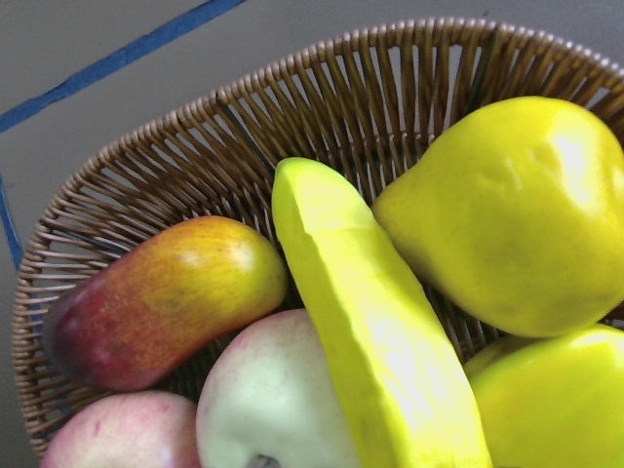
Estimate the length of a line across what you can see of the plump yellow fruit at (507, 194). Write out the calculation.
Actual size ≈ 7.2 cm
Opposite edges: (455, 124), (599, 318)
Size in pixels = √((599 − 455)² + (318 − 124)²) = 242 px
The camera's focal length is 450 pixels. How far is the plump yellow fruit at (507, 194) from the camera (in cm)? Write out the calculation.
Depth = focal length × actual size / size in pixels = 450 × 7.2 / 242 = 13.4 cm
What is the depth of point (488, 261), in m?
0.130
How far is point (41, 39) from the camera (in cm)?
26.2
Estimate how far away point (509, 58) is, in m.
0.156
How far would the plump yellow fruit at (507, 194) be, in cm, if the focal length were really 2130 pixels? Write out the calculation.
Depth = focal length × actual size / size in pixels = 2130 × 7.2 / 242 = 63.4 cm
